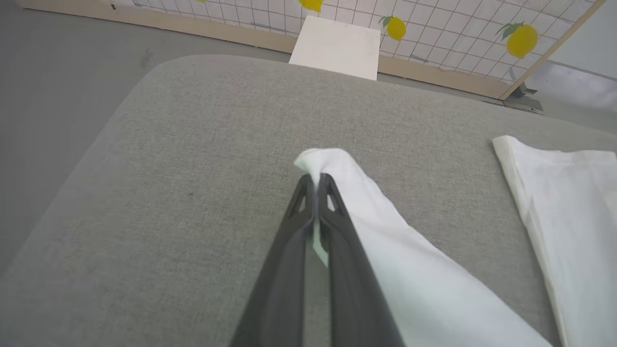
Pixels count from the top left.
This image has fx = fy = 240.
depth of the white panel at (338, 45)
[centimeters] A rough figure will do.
Close to 63 cm.

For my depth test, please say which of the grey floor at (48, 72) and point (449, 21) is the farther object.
The grey floor at (48, 72) is the farther one.

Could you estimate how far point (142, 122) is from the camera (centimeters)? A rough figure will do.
That's 22 cm.

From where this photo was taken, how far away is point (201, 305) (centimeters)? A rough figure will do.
The camera is 15 cm from point (201, 305).

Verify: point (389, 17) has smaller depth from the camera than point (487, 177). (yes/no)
no

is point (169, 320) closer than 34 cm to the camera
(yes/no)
yes

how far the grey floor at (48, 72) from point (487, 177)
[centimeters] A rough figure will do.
Around 118 cm.

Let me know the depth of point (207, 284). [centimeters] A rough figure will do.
About 15 cm.

